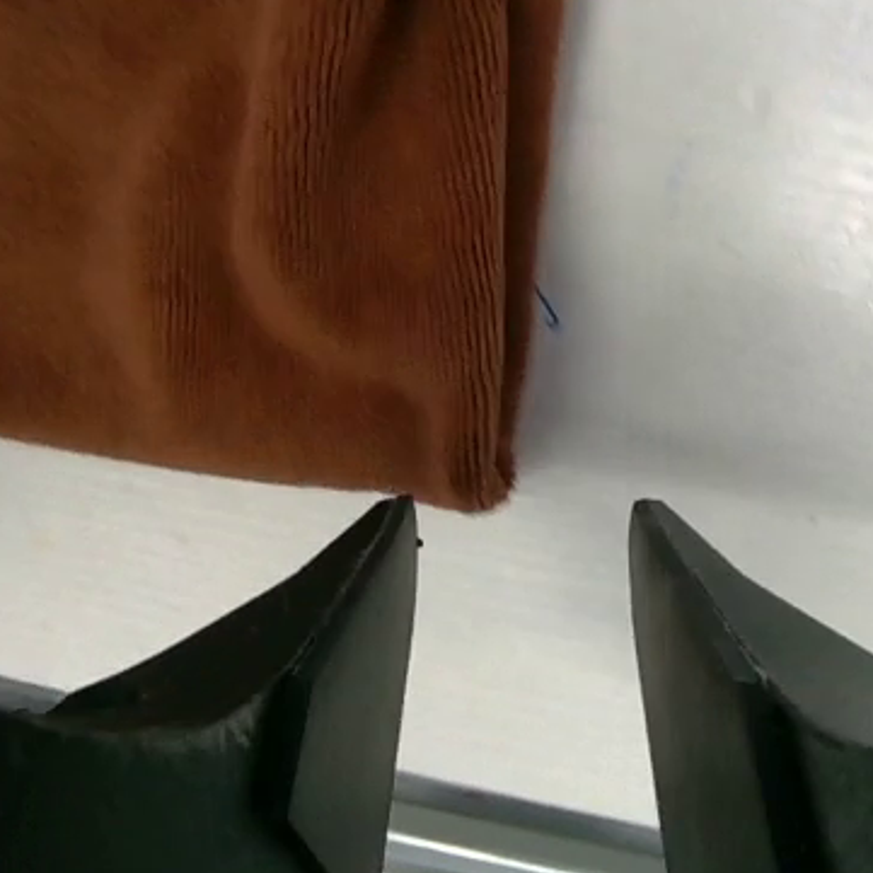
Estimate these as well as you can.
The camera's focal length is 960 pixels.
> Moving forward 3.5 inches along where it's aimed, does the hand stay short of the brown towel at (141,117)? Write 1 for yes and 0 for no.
0
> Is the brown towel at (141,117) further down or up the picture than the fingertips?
up
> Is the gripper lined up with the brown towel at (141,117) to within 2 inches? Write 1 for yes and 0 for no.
0
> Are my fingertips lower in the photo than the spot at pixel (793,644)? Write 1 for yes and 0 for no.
0
